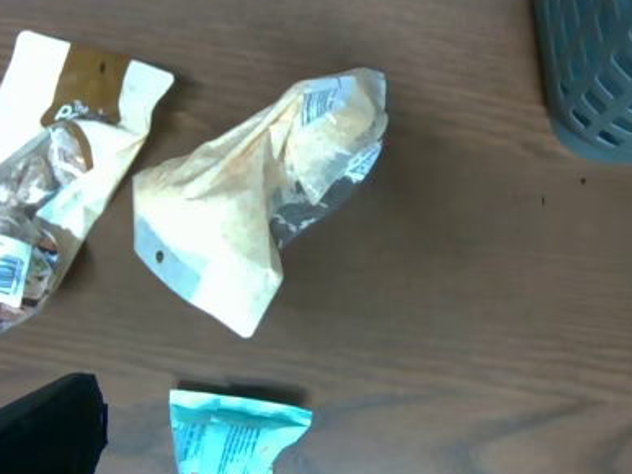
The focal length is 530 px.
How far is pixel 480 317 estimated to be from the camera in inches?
14.25

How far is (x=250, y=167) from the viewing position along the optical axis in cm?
33.2

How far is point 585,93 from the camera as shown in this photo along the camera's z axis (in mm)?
332

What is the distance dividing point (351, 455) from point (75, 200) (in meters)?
0.242

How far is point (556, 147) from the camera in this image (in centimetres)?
40.0

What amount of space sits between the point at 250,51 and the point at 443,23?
162mm

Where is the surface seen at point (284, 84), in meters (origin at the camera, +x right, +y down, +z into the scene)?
(-0.024, -0.119, 0.411)

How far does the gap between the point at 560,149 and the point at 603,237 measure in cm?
7.5

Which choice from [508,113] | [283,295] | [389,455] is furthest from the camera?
[508,113]

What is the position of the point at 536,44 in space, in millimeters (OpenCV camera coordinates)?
(186, -162, 427)

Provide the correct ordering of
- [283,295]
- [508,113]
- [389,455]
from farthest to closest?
[508,113] → [283,295] → [389,455]

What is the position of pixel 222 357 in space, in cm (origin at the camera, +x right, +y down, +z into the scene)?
(-6.0, 7.7, 35.2)

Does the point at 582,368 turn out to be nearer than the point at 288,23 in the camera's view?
Yes

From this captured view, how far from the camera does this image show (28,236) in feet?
1.094

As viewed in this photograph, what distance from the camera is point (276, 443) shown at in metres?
0.305

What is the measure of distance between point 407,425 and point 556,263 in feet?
0.514

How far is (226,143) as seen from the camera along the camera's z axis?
36.0 centimetres

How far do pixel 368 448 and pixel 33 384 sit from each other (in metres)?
0.213

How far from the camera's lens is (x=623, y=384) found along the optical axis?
0.350 m

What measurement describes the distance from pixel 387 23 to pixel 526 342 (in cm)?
27.3

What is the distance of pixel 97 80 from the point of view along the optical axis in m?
0.386

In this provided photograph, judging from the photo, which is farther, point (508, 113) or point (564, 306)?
point (508, 113)
